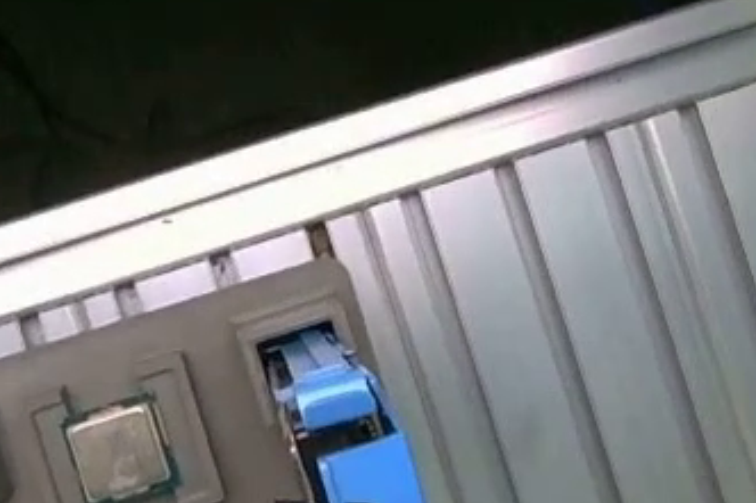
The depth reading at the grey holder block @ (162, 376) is 342 millimeters.
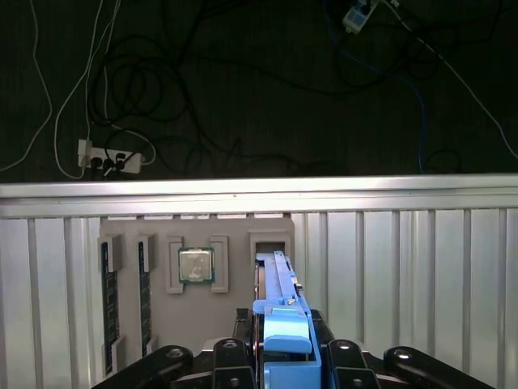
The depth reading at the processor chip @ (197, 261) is 331 millimeters.
